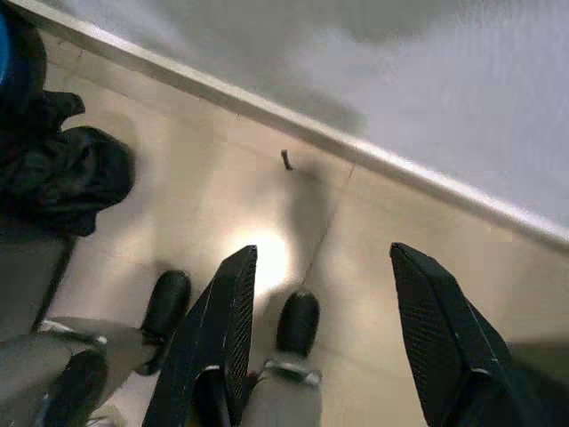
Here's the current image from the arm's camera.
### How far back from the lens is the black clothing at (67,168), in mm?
Approximately 635mm

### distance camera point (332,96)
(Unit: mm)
Approximately 462mm

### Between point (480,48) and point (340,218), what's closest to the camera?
Point (480,48)

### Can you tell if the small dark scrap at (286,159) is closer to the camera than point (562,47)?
No

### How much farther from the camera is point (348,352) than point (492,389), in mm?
Approximately 611mm

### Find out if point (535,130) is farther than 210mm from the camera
Yes

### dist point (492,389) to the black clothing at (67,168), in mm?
Approximately 715mm

